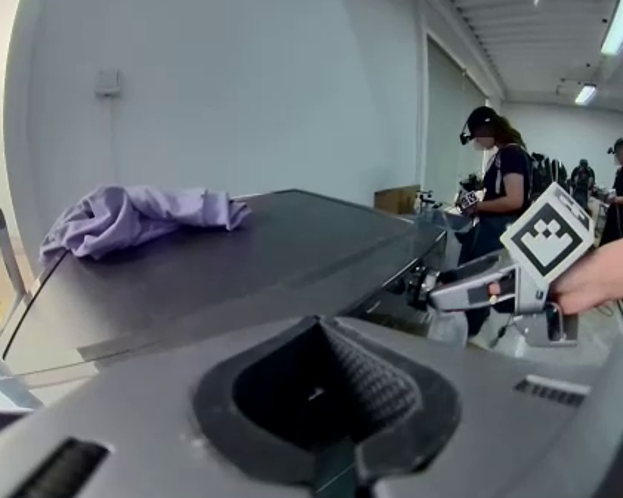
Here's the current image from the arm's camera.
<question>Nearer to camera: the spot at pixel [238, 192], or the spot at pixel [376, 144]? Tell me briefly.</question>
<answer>Closer: the spot at pixel [238, 192]</answer>
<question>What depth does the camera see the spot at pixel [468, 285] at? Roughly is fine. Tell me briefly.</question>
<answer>Somewhere near 8 in.</answer>
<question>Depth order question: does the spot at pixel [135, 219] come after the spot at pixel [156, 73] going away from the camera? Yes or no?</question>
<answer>No.</answer>
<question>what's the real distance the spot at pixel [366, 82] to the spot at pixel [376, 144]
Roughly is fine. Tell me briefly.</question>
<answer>About 15 in apart.</answer>
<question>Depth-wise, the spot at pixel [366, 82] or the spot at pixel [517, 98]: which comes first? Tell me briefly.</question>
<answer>It looks like the spot at pixel [366, 82] is nearer.</answer>
